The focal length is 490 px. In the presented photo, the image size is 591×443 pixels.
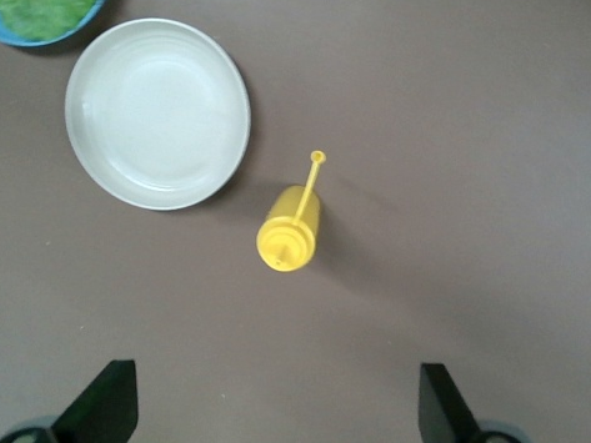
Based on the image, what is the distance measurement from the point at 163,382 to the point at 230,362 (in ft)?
0.303

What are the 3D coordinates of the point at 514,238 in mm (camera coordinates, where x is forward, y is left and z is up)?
(514, -237, -19)

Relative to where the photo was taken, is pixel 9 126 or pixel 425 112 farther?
pixel 9 126

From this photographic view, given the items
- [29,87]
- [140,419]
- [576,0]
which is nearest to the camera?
[576,0]

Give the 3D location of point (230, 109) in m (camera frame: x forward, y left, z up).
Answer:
(0.508, 0.068, 0.119)

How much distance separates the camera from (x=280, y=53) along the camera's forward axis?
49.8 cm

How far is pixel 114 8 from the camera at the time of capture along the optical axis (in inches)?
20.05

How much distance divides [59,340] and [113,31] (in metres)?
0.378

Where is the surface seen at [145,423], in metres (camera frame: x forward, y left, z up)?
(0.630, 0.189, -0.256)

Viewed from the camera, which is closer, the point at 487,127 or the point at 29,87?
the point at 487,127

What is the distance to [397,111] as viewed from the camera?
0.498 metres

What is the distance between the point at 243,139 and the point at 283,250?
0.162 metres

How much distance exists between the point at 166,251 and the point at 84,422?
1.510ft

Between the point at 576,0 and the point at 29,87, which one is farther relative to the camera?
the point at 29,87

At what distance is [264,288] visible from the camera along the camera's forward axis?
1.852 feet

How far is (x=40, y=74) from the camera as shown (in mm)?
536

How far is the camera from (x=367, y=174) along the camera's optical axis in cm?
51.7

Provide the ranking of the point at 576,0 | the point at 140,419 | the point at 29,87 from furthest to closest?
the point at 140,419 > the point at 29,87 > the point at 576,0

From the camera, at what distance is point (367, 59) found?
0.489m

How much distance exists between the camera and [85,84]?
51.4 cm

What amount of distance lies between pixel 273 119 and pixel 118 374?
0.407 meters

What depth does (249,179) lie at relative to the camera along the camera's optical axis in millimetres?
536

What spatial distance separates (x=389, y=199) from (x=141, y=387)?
0.385 metres
